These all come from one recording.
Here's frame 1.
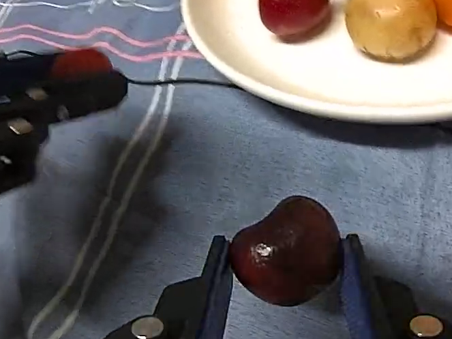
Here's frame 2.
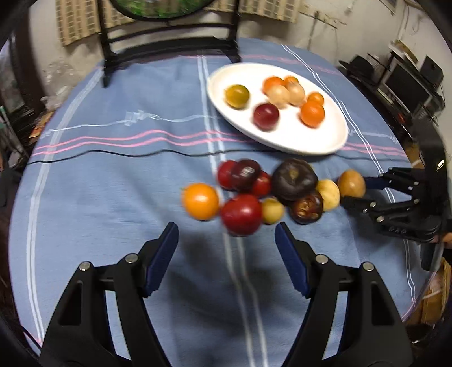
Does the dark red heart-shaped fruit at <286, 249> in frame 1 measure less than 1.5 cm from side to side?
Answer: no
